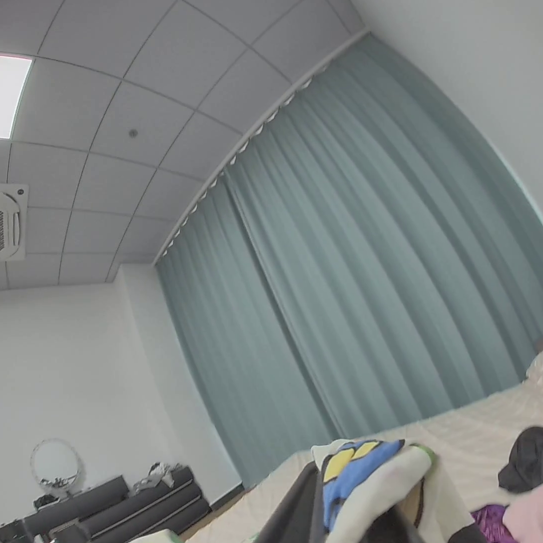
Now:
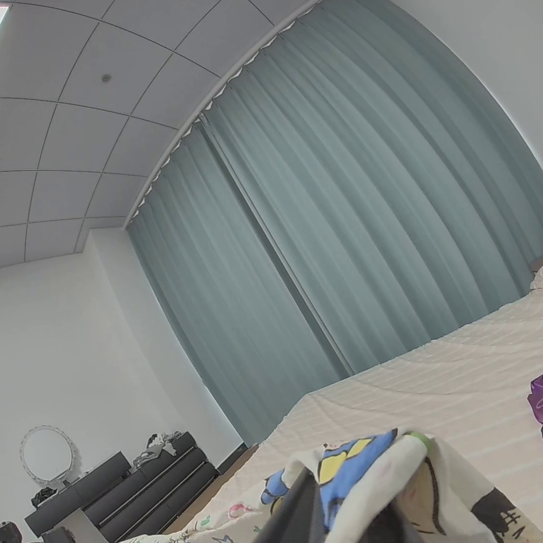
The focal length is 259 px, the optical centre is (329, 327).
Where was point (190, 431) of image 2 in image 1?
[190, 465]
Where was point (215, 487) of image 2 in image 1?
[207, 520]
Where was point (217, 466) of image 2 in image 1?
[212, 503]
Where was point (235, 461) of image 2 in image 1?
[230, 500]
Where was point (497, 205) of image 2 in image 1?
[501, 279]
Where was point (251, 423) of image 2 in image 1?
[251, 466]
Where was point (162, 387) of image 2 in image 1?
[170, 420]
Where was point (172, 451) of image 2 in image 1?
[170, 483]
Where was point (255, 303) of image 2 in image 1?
[260, 356]
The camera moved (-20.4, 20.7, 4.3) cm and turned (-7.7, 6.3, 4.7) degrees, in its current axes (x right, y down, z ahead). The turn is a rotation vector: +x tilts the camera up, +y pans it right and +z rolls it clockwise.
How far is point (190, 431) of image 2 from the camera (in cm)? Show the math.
Match in image 1: (190, 465)
Lens distortion: too large to triangulate
Depth: about 222.4 cm
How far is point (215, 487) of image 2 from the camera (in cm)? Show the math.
Match in image 1: (207, 520)
Lens distortion: too large to triangulate
Depth: about 203.2 cm
